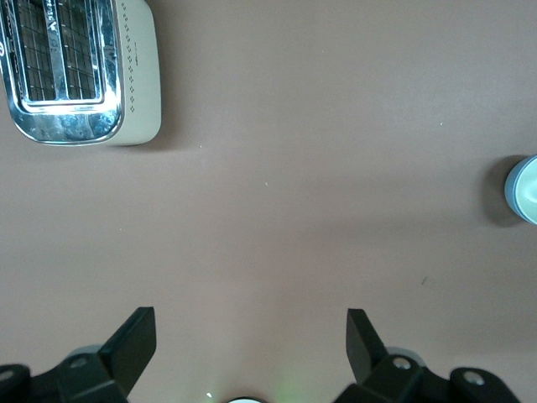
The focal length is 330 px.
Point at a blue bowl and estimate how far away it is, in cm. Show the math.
Pixel: (521, 185)
Opposite edges: (521, 162), (521, 217)
Span in the image = 217 - 162 = 55 px
True span ≈ 9.8 cm
Distance from the camera = focal length · true span / span in the image = 330 · 9.8 / 55 = 58.8 cm
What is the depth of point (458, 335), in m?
0.674
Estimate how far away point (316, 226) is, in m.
0.631
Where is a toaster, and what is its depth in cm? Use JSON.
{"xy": [79, 59], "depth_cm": 43.1}
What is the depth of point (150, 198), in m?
0.621
